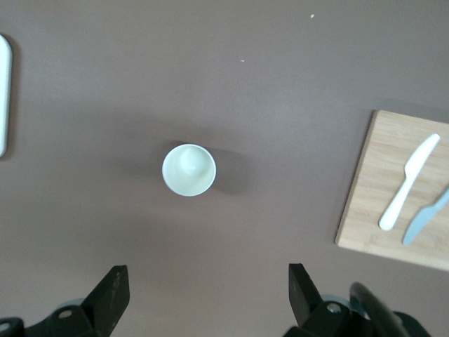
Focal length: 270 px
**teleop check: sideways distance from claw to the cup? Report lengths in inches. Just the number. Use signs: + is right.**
-1.9

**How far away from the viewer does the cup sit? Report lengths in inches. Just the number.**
18.1

